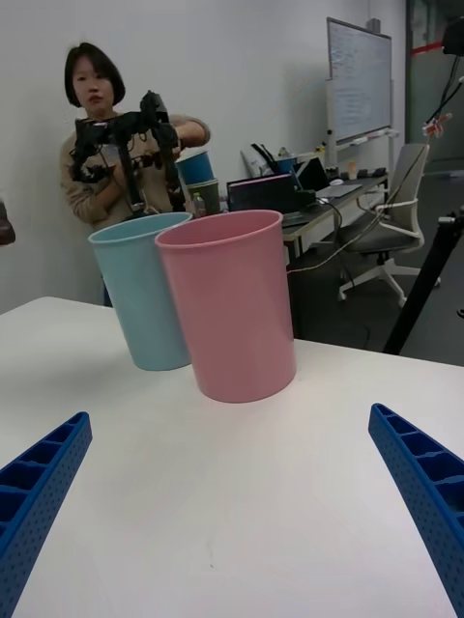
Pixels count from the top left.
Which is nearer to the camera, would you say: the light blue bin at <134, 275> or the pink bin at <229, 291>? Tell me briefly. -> Should be the pink bin.
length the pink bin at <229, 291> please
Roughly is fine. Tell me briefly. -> Estimated 0.27 m.
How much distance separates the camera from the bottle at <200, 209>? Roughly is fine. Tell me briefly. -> Somewhere near 1.50 m.
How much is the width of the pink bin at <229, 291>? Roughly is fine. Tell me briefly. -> Around 0.14 m, I'd say.
